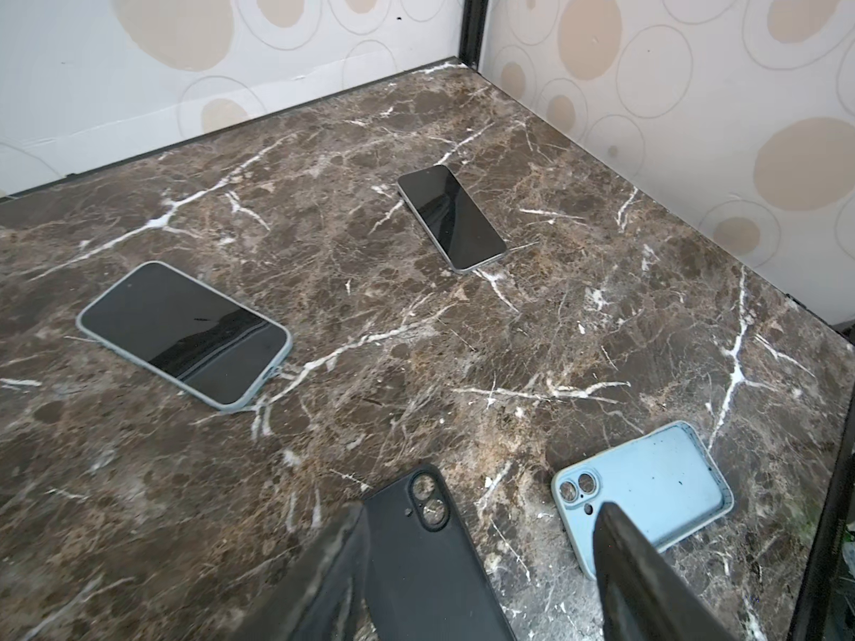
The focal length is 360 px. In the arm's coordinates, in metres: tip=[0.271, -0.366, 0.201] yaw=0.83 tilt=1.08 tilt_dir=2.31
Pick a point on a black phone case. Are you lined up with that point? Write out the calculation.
Black phone case: at (432, 599)
Spot straight below the gripper: (431, 564)
Offset right in the picture: about 0.002 m
Offset up in the picture: about -0.018 m
Picture right, in the arm's axes = (cos(yaw), sin(yaw)) = (cos(0.83), sin(0.83)) = (0.675, 0.738)
Picture up, in the arm's axes = (-sin(yaw), cos(yaw)) = (-0.738, 0.675)
Move = offset right * picture right + offset up * picture up = 0.002 * (0.675, 0.738) + (-0.018) * (-0.738, 0.675) = (0.015, -0.011) m
New position = tip + move = (0.271, -0.366) + (0.015, -0.011) = (0.286, -0.377) m
Length of the move = sqrt(0.015^2 + (-0.011)^2) = 0.019 m
Lined up (within 0.02 m)? 0.019 < 0.02, so yes
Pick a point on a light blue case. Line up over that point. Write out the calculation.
Light blue case: at (660, 477)
Spot straight below the gripper: (431, 564)
Offset right in the picture: about 0.189 m
Offset up in the picture: about 0.058 m
Picture right, in the arm's axes = (cos(yaw), sin(yaw)) = (cos(0.83), sin(0.83)) = (0.675, 0.738)
Picture up, in the arm's axes = (-sin(yaw), cos(yaw)) = (-0.738, 0.675)
Move = offset right * picture right + offset up * picture up = 0.189 * (0.675, 0.738) + 0.058 * (-0.738, 0.675) = (0.085, 0.179) m
New position = tip + move = (0.271, -0.366) + (0.085, 0.179) = (0.356, -0.187) m
Length of the move = sqrt(0.085^2 + 0.179^2) = 0.198 m
Lined up before moving (within 0.02 m)? 0.198 >= 0.02, so no
